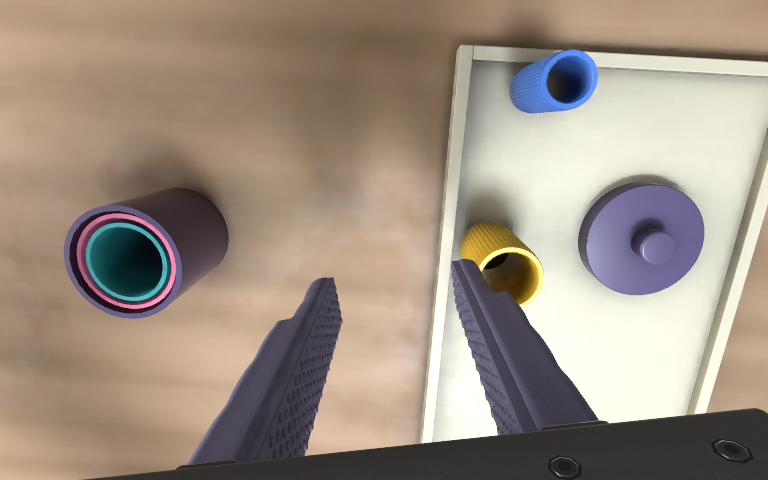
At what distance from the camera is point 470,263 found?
193 millimetres

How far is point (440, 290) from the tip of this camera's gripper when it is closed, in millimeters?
88

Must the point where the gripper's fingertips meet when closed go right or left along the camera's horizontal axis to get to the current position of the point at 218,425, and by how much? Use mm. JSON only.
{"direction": "left", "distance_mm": 46}

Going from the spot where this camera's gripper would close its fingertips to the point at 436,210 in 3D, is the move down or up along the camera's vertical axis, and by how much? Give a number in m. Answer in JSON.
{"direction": "up", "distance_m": 0.045}

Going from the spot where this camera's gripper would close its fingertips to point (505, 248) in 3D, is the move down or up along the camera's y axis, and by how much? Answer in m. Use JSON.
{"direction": "up", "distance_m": 0.021}

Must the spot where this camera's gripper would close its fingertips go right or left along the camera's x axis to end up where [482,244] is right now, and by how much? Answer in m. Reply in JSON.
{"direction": "right", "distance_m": 0.051}

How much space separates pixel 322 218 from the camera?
29.6 centimetres

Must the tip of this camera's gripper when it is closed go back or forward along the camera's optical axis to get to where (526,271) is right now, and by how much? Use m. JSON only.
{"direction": "forward", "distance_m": 0.042}

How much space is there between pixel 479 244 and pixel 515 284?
3.3 cm

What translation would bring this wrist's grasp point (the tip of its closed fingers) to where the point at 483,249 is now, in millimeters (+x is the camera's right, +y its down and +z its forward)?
(49, -20, 29)

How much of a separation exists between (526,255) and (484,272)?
6.1 cm

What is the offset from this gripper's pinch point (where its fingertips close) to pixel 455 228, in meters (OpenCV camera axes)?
(0.042, -0.033, 0.078)

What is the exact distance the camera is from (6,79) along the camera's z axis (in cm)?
27.9

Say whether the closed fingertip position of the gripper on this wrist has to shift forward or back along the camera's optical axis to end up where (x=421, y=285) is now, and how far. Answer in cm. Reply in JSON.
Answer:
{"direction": "forward", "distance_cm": 9.9}

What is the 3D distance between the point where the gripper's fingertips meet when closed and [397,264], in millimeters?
96

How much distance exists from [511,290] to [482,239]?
0.112 ft

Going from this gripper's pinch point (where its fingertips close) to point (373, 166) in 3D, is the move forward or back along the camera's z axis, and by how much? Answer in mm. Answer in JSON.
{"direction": "forward", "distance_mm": 79}

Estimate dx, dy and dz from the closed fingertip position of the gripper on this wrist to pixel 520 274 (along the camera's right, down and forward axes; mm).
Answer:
(76, -4, 49)

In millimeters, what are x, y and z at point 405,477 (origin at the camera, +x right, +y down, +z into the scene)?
(3, 37, 67)

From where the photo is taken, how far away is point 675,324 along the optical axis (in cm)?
29.7
